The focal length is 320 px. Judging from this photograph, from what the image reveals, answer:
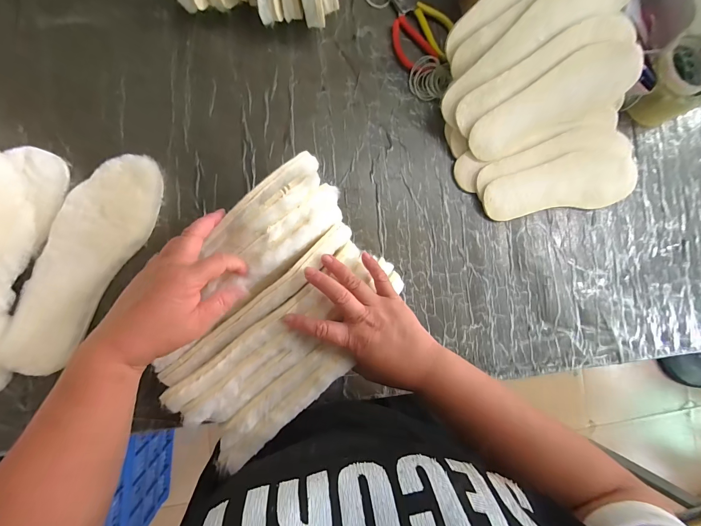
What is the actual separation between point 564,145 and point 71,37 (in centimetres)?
69.7

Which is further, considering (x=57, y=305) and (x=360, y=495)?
(x=57, y=305)

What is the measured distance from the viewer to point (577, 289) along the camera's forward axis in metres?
0.496

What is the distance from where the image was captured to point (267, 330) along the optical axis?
0.339 meters

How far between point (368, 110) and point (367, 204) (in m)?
0.142

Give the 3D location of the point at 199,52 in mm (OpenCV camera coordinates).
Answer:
(-209, -290, 437)

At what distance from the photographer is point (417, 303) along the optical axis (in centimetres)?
45.9

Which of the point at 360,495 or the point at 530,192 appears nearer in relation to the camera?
the point at 360,495

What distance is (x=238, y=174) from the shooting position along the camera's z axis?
43.6cm

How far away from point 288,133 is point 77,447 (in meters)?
0.406

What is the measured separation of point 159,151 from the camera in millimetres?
418

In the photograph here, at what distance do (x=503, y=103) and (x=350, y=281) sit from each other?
343mm

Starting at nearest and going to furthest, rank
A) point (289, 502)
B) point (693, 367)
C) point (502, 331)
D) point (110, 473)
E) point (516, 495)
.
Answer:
point (289, 502), point (516, 495), point (110, 473), point (502, 331), point (693, 367)

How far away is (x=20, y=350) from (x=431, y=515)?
1.500 feet

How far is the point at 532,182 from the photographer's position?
1.598 feet

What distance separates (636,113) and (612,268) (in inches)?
10.11

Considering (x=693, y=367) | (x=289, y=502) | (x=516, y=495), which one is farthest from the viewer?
(x=693, y=367)

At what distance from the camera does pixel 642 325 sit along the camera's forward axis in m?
0.501

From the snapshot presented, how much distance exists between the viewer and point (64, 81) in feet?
1.329

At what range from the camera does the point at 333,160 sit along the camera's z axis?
46.0cm

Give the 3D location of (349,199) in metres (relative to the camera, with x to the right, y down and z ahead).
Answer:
(-0.001, -0.092, 0.459)

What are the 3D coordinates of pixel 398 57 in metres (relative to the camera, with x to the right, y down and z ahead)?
(0.073, -0.314, 0.483)

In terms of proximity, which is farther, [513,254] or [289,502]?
[513,254]
